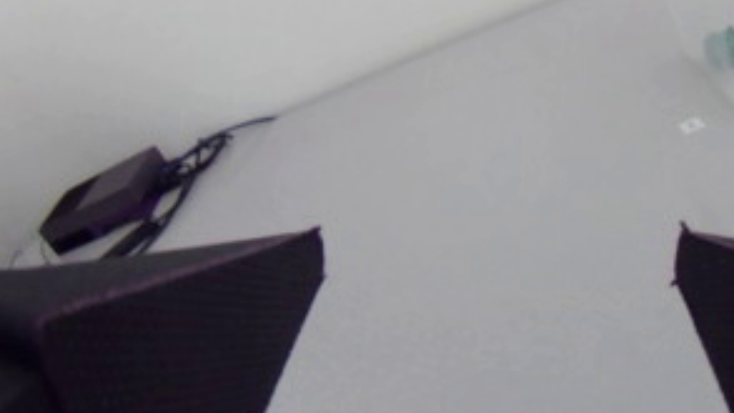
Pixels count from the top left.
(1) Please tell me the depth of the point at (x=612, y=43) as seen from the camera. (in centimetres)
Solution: Approximately 54.2 centimetres.
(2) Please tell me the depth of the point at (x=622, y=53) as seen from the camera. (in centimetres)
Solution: Approximately 51.9 centimetres.
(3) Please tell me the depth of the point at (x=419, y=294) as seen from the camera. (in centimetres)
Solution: Approximately 41.6 centimetres.
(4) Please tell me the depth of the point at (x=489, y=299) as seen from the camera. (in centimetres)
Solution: Approximately 37.9 centimetres.
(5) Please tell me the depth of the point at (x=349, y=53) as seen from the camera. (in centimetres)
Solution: Approximately 77.1 centimetres.
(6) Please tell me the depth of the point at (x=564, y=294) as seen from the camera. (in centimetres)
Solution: Approximately 34.6 centimetres.
